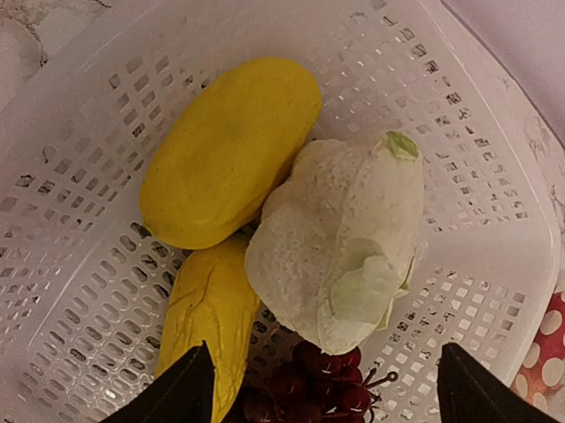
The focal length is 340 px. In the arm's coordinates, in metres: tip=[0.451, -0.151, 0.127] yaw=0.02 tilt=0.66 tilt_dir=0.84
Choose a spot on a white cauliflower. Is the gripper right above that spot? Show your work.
White cauliflower: pixel (336, 243)
Going straight down, the gripper lands at: (274, 320)
Offset right in the image: about 0.019 m
Offset up in the image: about 0.034 m
Image right, in the arm's axes = (cos(yaw), sin(yaw)) = (cos(0.02), sin(0.02)) = (1.000, 0.020)
Image up, in the arm's axes = (-sin(yaw), cos(yaw)) = (-0.020, 1.000)
Move = offset right * image right + offset up * image up = 0.019 * (1.000, 0.020) + 0.034 * (-0.020, 1.000) = (0.018, 0.034) m
New position = tip + move = (0.451, -0.151) + (0.018, 0.034) = (0.469, -0.117) m
Length of the move = sqrt(0.018^2 + 0.034^2) = 0.038 m
Lined up (within 0.02 m)? 0.038 >= 0.02, so no
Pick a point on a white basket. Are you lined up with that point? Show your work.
White basket: pixel (83, 282)
Going straight down, the gripper lands at: (274, 320)
Offset right in the image: about -0.093 m
Offset up in the image: about 0.005 m
Image right, in the arm's axes = (cos(yaw), sin(yaw)) = (cos(0.02), sin(0.02)) = (1.000, 0.020)
Image up, in the arm's axes = (-sin(yaw), cos(yaw)) = (-0.020, 1.000)
Move = offset right * image right + offset up * image up = -0.093 * (1.000, 0.020) + 0.005 * (-0.020, 1.000) = (-0.093, 0.003) m
New position = tip + move = (0.451, -0.151) + (-0.093, 0.003) = (0.358, -0.148) m
Length of the move = sqrt((-0.093)^2 + 0.003^2) = 0.093 m
Lined up (within 0.02 m)? 0.093 >= 0.02, so no
